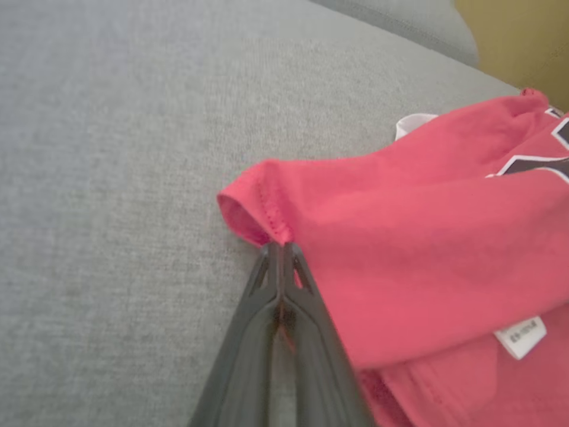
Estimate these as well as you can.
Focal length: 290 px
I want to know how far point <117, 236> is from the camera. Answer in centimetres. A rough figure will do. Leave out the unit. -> 10
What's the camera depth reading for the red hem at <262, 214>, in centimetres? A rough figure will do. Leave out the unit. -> 11
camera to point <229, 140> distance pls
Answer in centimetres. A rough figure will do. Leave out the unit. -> 14
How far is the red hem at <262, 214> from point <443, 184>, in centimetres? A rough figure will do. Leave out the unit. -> 8
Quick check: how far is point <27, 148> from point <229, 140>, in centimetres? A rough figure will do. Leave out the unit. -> 8
